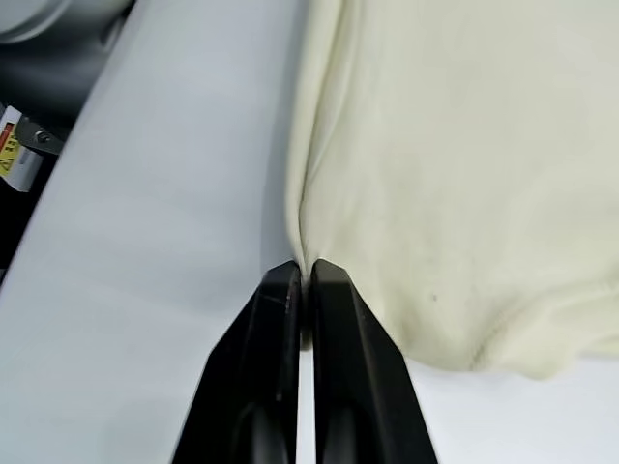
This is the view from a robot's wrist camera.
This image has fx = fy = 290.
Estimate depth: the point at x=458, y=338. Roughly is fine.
4 in

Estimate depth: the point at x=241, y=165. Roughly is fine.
4 in

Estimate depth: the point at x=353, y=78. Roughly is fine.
4 in

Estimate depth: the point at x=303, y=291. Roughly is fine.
3 in

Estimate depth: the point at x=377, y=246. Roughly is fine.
4 in

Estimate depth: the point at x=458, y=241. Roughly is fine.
4 in

